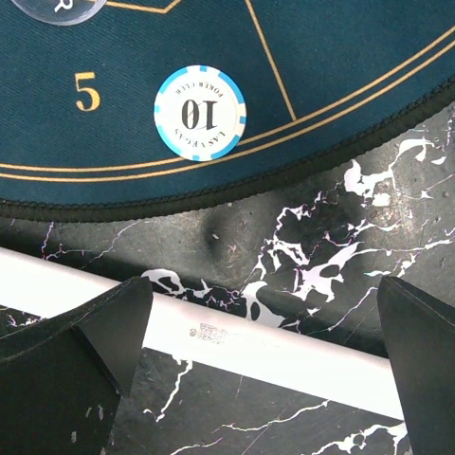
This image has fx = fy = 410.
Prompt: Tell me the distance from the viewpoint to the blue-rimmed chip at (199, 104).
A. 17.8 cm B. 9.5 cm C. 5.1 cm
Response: A

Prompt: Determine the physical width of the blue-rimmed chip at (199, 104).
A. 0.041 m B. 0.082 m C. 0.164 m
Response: A

